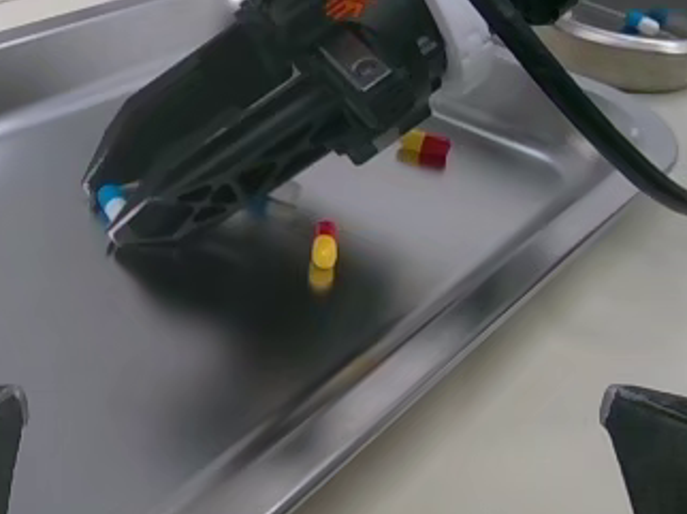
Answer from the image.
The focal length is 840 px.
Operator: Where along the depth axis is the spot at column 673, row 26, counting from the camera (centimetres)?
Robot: 44.0
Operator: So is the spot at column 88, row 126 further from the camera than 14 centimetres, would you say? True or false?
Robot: True.
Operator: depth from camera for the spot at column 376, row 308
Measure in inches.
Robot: 9.1
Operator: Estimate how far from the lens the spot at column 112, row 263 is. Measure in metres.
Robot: 0.231
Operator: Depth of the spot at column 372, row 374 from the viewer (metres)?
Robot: 0.178
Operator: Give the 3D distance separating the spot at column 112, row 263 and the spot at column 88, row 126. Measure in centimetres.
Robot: 8.8
